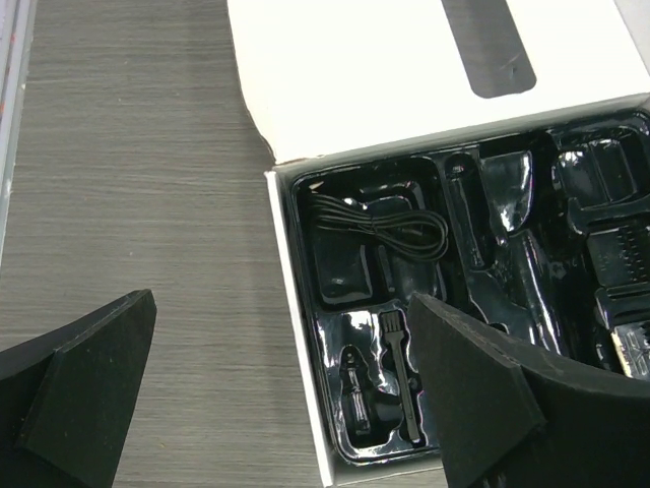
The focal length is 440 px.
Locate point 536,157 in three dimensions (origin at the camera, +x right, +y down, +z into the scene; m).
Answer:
(0.147, -0.061, 0.319)

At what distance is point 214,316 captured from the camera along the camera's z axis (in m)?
0.34

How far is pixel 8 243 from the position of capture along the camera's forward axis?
34.9 centimetres

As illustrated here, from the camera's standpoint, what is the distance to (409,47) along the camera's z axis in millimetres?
317

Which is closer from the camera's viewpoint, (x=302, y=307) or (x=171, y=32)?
(x=302, y=307)

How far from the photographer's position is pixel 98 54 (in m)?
0.38

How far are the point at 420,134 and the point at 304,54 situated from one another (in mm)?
103

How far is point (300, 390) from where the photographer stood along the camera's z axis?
0.33 m

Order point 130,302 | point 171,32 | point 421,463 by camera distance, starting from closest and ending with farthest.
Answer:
point 130,302, point 421,463, point 171,32

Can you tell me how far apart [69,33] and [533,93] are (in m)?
0.39

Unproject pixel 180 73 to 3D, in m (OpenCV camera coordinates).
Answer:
(-0.127, -0.149, 0.375)

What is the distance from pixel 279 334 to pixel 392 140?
6.50 inches

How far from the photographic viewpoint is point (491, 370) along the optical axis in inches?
3.61

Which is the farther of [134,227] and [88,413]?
[134,227]

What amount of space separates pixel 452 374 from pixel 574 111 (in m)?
0.27

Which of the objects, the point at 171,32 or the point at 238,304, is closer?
the point at 238,304

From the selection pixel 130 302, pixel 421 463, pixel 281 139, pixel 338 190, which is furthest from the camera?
pixel 338 190

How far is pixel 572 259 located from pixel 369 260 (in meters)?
0.13

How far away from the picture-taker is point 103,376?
0.10 m

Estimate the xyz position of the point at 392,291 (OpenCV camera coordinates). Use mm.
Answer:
(46, 32, 306)

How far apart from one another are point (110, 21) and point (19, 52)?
9.4 cm

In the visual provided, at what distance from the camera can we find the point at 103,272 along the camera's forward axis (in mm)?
345

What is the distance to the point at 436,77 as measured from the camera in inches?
12.21
